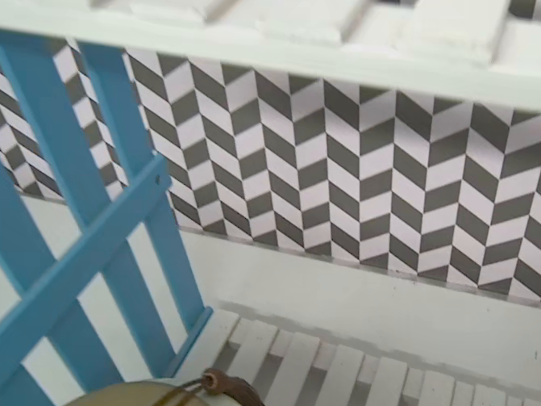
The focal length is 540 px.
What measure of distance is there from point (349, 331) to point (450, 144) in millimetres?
146

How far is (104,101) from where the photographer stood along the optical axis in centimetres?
25.8

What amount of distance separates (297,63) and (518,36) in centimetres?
4.6

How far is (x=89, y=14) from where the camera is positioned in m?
0.127

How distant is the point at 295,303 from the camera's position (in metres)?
0.414

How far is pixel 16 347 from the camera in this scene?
0.240 m

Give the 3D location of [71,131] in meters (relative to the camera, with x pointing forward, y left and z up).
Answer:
(0.246, 0.085, 0.029)

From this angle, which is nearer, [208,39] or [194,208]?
[208,39]

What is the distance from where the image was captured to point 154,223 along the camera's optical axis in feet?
1.010

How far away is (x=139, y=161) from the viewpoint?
0.947ft

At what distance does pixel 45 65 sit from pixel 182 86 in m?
0.167

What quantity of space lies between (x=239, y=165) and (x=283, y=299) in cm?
10.1

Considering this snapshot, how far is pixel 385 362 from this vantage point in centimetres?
36.5

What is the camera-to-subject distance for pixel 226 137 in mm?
403

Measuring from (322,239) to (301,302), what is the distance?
4.9 centimetres

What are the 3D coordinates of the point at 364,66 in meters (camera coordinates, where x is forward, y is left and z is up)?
(0.110, -0.020, 0.026)

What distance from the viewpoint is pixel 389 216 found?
1.267ft

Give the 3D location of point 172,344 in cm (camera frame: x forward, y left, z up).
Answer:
(39.4, 6.7, -9.6)

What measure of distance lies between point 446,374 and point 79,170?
0.259 meters
